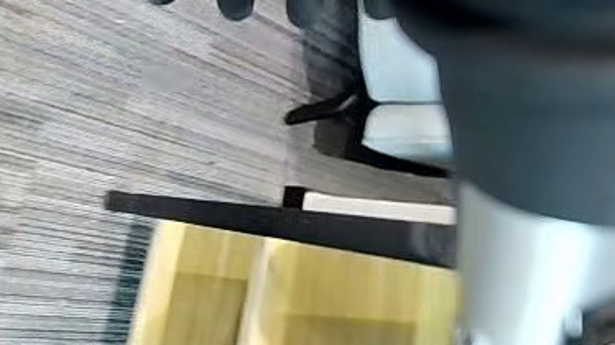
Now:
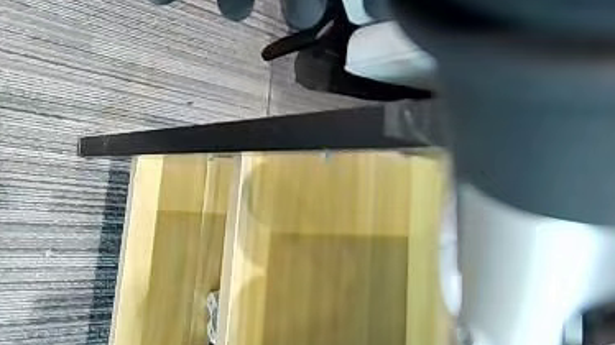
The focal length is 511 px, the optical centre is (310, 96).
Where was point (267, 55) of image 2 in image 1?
[288, 120]
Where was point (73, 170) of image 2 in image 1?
[96, 221]
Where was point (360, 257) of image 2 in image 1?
[369, 340]
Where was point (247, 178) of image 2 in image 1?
[270, 257]
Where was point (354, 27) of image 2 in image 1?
[374, 103]
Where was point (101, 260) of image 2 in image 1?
[112, 313]
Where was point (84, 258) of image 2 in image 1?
[97, 310]
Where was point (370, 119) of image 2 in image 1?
[394, 230]
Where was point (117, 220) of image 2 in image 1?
[133, 275]
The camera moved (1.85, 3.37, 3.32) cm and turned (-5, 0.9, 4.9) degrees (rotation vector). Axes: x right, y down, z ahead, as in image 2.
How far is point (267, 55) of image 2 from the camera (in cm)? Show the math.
Match in image 1: (288, 120)
Lens distortion: small
With the camera's turn undone = (288, 120) rotated by (5, -0.9, -4.9) degrees = (280, 78)
Shift in y = 78 - 55 = 23 px
Pixels from centre = 78 - 96 = -18 px
Depth = (focal length * move down - pixels from centre * move ahead) / shift = (511 * 3.37 - (-18) * 3.32) / 23 = (1722.07 - (-59.76)) / 23 = 1781.83 / 23 = 77.5 cm
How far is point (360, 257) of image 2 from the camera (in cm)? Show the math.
Match in image 1: (369, 340)
Lens distortion: small
With the camera's turn undone = (369, 340) rotated by (5, -0.9, -4.9) degrees = (377, 282)
Shift in y = 282 - 257 = 25 px
Pixels from centre = 282 - 96 = 186 px
Depth = (focal length * move down - pixels from centre * move ahead) / shift = (511 * 3.37 - 186 * 3.32) / 25 = (1722.07 - 617.52) / 25 = 1104.55 / 25 = 44.2 cm
